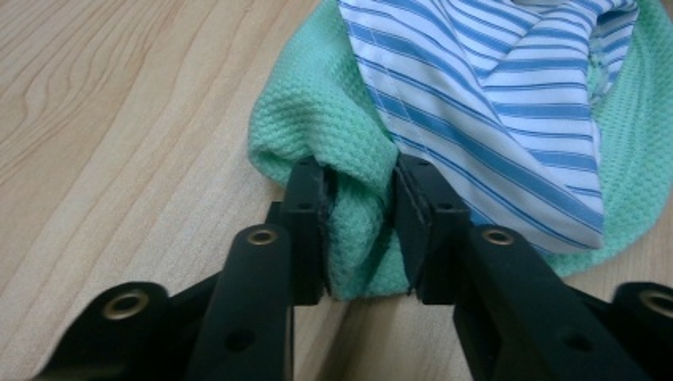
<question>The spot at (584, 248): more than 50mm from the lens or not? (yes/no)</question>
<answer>Yes</answer>
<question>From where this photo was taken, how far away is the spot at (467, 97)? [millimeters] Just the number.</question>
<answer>98</answer>
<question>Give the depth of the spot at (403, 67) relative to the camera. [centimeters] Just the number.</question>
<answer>10.2</answer>
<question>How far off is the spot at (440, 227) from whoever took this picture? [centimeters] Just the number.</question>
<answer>7.2</answer>
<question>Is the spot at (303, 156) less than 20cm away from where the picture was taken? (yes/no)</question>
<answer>Yes</answer>
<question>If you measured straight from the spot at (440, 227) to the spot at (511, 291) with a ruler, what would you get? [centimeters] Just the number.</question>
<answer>2.0</answer>
